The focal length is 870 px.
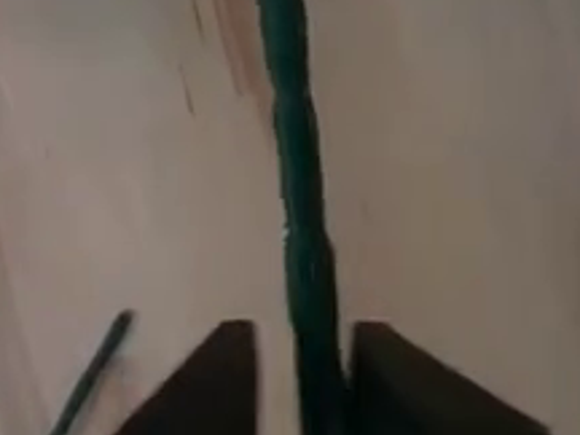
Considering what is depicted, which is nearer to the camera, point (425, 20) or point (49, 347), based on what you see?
point (425, 20)

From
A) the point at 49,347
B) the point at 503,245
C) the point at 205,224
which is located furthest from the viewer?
the point at 49,347

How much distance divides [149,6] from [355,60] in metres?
0.070

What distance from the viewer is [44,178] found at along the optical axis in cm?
28.6

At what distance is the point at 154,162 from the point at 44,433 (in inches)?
4.28

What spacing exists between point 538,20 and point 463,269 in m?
0.063

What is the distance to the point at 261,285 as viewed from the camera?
251 mm

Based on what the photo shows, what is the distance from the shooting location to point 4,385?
12.07 inches

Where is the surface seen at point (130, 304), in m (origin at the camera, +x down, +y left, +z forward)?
(0.028, 0.051, 0.275)

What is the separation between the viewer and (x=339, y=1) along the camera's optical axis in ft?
0.754

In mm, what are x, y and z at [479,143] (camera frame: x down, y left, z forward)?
(-18, -46, 217)

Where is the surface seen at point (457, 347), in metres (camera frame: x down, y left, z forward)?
(0.033, -0.042, 0.225)

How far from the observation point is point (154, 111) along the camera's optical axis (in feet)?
0.860

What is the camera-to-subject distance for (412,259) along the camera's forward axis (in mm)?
228

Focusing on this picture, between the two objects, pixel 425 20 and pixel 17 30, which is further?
pixel 17 30

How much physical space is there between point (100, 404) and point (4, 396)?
0.046 m

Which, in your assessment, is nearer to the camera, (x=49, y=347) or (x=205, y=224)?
(x=205, y=224)

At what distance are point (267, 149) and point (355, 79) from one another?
0.033 metres

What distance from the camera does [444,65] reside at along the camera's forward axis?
8.60 inches

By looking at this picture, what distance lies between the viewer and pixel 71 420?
0.293m

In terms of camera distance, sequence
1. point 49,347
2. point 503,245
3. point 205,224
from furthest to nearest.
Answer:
point 49,347
point 205,224
point 503,245

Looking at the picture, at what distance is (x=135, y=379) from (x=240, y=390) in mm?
200

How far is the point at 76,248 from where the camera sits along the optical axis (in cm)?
28.3
